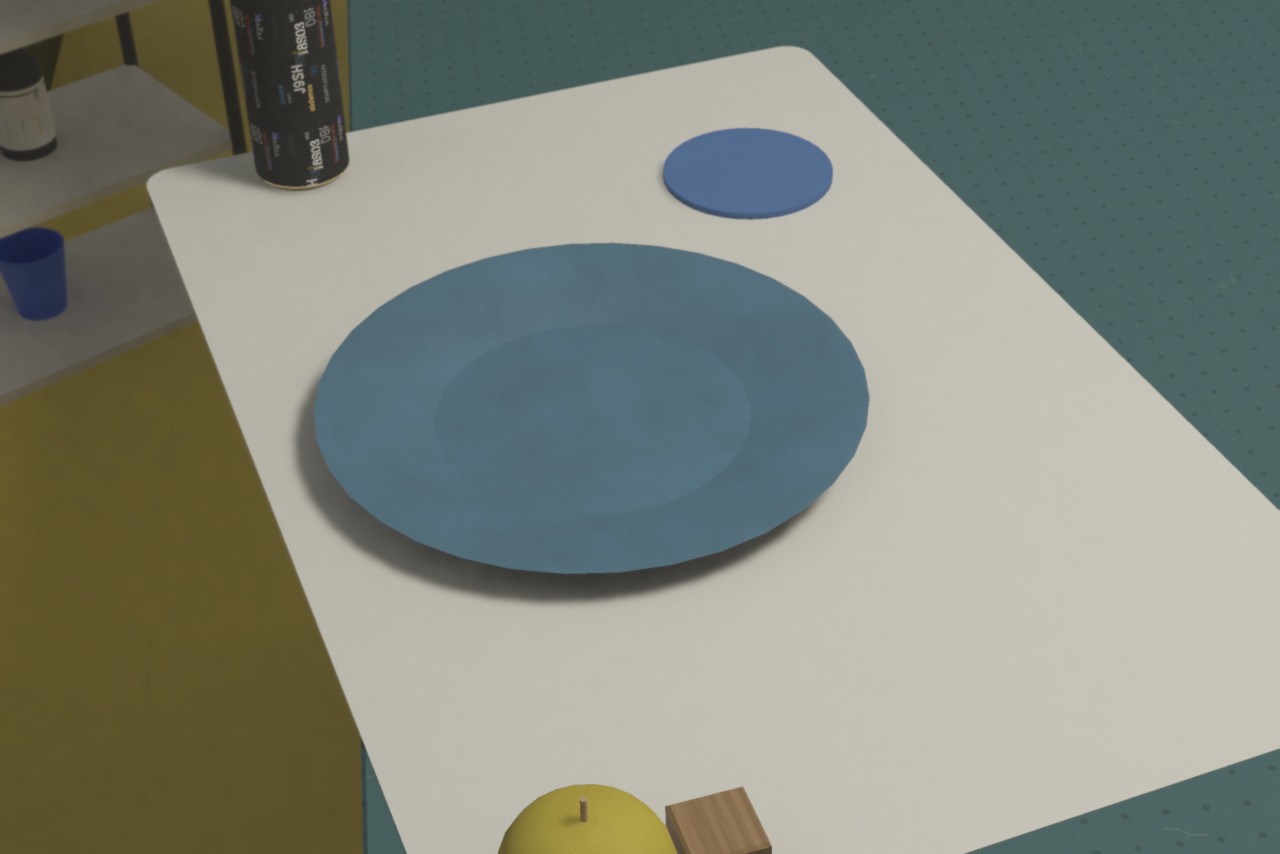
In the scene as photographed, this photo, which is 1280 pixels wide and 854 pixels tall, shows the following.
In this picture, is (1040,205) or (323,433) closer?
(323,433)

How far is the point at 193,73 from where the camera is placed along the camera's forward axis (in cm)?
304.8

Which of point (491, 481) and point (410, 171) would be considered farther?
point (410, 171)

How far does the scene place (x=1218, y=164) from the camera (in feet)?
3.704

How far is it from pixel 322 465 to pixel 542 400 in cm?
10.9

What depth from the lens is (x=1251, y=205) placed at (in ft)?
3.587

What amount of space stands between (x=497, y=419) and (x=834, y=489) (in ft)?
0.535

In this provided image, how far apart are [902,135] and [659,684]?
18.49 inches

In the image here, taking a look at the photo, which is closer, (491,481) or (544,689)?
(544,689)

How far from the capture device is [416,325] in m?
0.991

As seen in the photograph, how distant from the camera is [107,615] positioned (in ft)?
6.834

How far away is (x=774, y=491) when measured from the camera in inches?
34.74

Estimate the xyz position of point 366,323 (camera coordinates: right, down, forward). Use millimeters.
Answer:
(-134, -51, 985)

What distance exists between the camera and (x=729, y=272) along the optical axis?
40.07 inches

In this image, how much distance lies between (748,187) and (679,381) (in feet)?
0.611

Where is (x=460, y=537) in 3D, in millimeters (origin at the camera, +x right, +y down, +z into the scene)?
(-77, 47, 859)

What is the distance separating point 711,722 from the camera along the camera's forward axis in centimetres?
79.0
